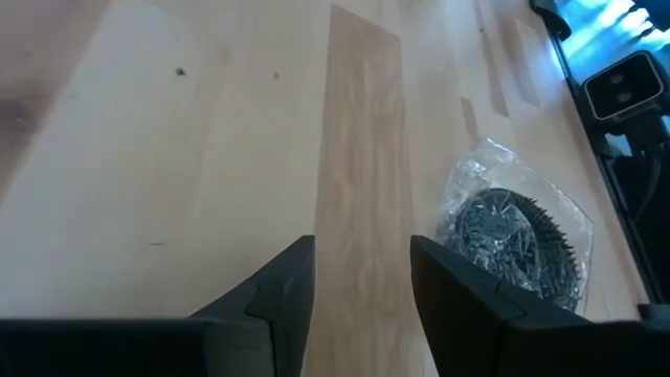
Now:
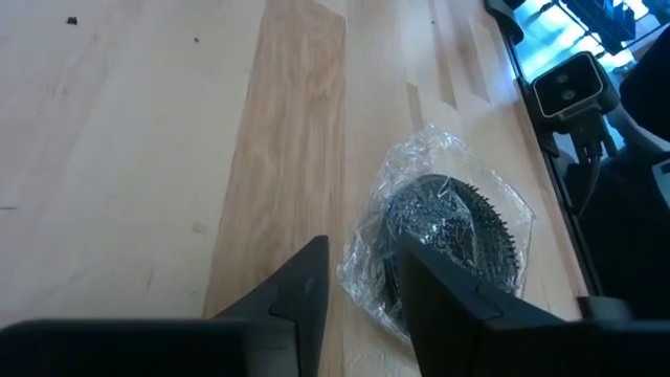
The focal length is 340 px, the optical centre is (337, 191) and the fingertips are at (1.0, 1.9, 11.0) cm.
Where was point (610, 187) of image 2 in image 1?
[667, 189]
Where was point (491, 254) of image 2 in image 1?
[554, 267]
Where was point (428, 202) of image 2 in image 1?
[492, 218]
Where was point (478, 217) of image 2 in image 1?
[540, 230]
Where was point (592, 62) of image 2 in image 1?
[650, 61]
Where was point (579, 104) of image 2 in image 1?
[636, 106]
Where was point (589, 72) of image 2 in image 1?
[648, 73]
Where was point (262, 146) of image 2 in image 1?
[339, 171]
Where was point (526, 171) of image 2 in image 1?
[578, 174]
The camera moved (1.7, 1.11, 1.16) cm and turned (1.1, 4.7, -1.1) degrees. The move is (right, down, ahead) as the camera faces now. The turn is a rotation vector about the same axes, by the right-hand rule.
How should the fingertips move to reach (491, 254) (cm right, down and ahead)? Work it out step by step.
In image 1: (554, 267)
Lens distortion: small
With the camera's turn undone = (554, 267) rotated by (-1.1, -4.7, 1.1) degrees = (516, 274)
Parallax in x = 516 - 491 = 25 px
Pixels from centre = 516 - 337 = 179 px
Depth = (focal length × move right - pixels from centre × move ahead) / parallax = (340 × 1.7 - 179 × 1.16) / 25 = (578 - 207.64) / 25 = 370.36 / 25 = 14.8 cm
Right of the camera = (x - centre x) × depth / focal length = (491 - 337) × 14.8 / 340 = 6.7 cm
Down from the camera = (y - centre y) × depth / focal length = (254 - 191) × 14.8 / 340 = 2.7 cm
From the fingertips = (right, down, depth) - fingertips = (6.7, 2.7, 14.8) - (1.0, 1.9, 11.0) = (5.7, 0.8, 3.8) cm
Would the fingertips close on that exact spot? no
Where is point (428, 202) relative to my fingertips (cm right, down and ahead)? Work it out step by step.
In image 1: (492, 218)
Lens distortion: small
With the camera's turn undone = (492, 218) rotated by (-1.1, -4.7, 1.1) degrees = (459, 226)
Parallax in x = 459 - 428 = 31 px
Pixels from centre = 459 - 337 = 122 px
Depth = (focal length × move right - pixels from centre × move ahead) / parallax = (340 × 1.7 - 122 × 1.16) / 31 = (578 - 141.52) / 31 = 436.48 / 31 = 14.1 cm
Right of the camera = (x - centre x) × depth / focal length = (428 - 337) × 14.1 / 340 = 3.8 cm
Down from the camera = (y - centre y) × depth / focal length = (202 - 191) × 14.1 / 340 = 0.5 cm
From the fingertips = (right, down, depth) - fingertips = (3.8, 0.5, 14.1) - (1.0, 1.9, 11.0) = (2.8, -1.4, 3.1) cm
Would the fingertips close on that exact spot? no
